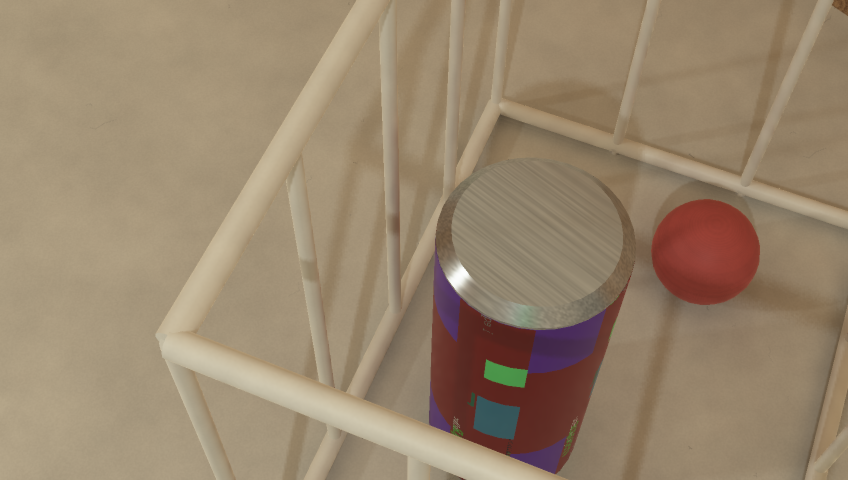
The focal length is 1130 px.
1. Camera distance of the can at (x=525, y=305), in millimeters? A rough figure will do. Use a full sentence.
The camera sees the can at (x=525, y=305) at a depth of 285 mm.
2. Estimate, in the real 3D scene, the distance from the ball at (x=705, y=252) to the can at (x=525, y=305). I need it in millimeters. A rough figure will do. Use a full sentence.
As the crow flies, the ball at (x=705, y=252) to the can at (x=525, y=305) is 145 mm.
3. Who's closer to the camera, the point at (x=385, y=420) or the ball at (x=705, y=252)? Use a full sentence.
Comparing how far the point at (x=385, y=420) and the ball at (x=705, y=252) are from the camera, the nearer is the point at (x=385, y=420).
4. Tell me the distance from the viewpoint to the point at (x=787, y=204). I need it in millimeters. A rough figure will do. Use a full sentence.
The camera sees the point at (x=787, y=204) at a depth of 455 mm.
